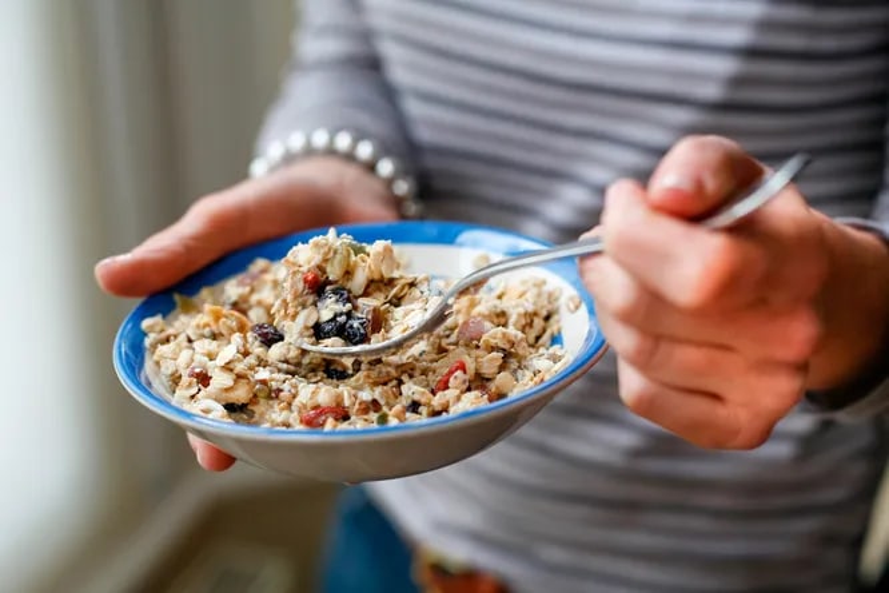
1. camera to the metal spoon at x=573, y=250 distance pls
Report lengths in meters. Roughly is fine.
0.47 meters.
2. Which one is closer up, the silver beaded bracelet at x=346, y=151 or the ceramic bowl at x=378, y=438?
Going with the ceramic bowl.
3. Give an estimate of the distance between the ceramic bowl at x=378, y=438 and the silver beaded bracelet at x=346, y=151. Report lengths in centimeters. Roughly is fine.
The distance is about 26 centimeters.
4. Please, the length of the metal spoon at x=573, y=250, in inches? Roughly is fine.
That's around 6 inches.
